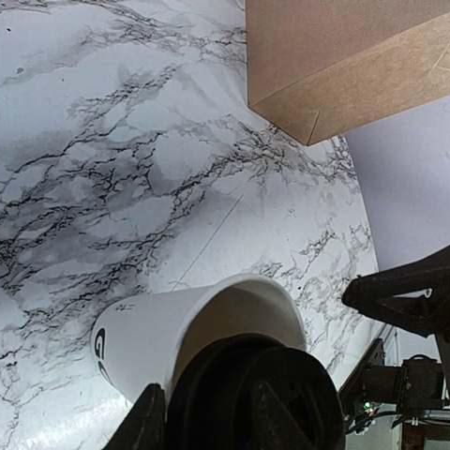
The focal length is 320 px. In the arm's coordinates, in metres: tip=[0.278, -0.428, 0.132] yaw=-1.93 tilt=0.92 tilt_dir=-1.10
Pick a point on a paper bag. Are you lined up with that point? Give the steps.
Paper bag: pixel (337, 66)
Going straight down, the gripper lands at: (207, 395)
Error right in the image ~ 0.171 m
Error up in the image ~ 0.232 m
Image right, in the arm's axes = (cos(yaw), sin(yaw)) = (cos(-1.93), sin(-1.93)) = (-0.352, -0.936)
Image up, in the arm's axes = (-sin(yaw), cos(yaw)) = (0.936, -0.352)
Move = error right * image right + error up * image up = 0.171 * (-0.352, -0.936) + 0.232 * (0.936, -0.352) = (0.157, -0.242) m
Goal = tip + move = (0.278, -0.428) + (0.157, -0.242) = (0.435, -0.670) m
Length of the move = sqrt(0.157**2 + (-0.242)**2) = 0.288 m
Lined up (within 0.02 m)? 0.288 >= 0.02, so no
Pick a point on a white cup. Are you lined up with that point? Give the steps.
White cup: pixel (145, 337)
Going straight down, the gripper lands at: (207, 395)
Error right in the image ~ -0.002 m
Error up in the image ~ 0.015 m
Image right, in the arm's axes = (cos(yaw), sin(yaw)) = (cos(-1.93), sin(-1.93)) = (-0.352, -0.936)
Image up, in the arm's axes = (-sin(yaw), cos(yaw)) = (0.936, -0.352)
Move = error right * image right + error up * image up = -0.002 * (-0.352, -0.936) + 0.015 * (0.936, -0.352) = (0.015, -0.003) m
Goal = tip + move = (0.278, -0.428) + (0.015, -0.003) = (0.293, -0.431) m
Length of the move = sqrt(0.015**2 + (-0.003)**2) = 0.015 m
Lined up (within 0.02 m)? 0.015 < 0.02, so yes
